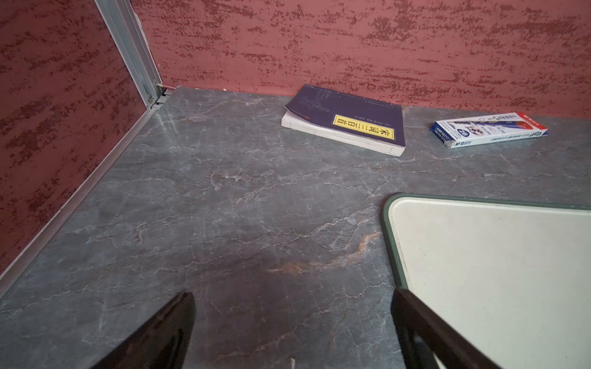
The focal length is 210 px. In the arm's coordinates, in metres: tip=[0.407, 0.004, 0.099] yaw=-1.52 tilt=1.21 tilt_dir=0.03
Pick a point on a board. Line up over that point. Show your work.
Board: at (496, 271)
Where the gripper would land: (286, 334)
Gap right in the picture ≈ 0.200 m
Gap up in the picture ≈ 0.048 m
Picture right, in the arm's axes = (cos(yaw), sin(yaw)) = (cos(-1.52), sin(-1.52)) = (0.051, -0.999)
Picture up, in the arm's axes = (-sin(yaw), cos(yaw)) = (0.999, 0.051)
Move = gap right × picture right + gap up × picture up = 0.200 × (0.051, -0.999) + 0.048 × (0.999, 0.051) = (0.058, -0.197) m
Target = tip + move = (0.407, 0.004) + (0.058, -0.197) = (0.465, -0.193) m
Distance to move = √(0.058² + (-0.197)²) = 0.205 m
Lined up to begin with (within 0.02 m)? 0.205 ≥ 0.02, so no
